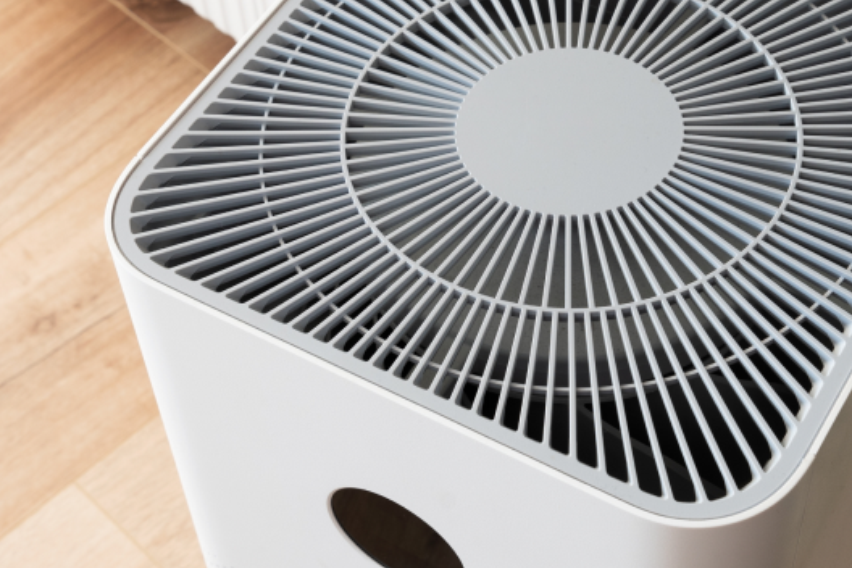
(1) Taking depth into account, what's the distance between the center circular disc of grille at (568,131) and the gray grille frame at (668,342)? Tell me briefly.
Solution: That's roughly 0.093 m.
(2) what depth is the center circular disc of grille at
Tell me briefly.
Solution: It's about 0.840 m away.
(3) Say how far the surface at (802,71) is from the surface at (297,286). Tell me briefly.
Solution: Close to 0.196 m.
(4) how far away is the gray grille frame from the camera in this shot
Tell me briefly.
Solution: Approximately 0.793 m.
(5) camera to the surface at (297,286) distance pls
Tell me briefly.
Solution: It's roughly 0.824 m from the lens.
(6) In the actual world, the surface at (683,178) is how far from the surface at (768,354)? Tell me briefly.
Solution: Approximately 0.077 m.
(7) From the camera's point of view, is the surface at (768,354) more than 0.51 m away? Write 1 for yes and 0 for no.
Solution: 1
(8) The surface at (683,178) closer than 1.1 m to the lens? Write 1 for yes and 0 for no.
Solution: 1
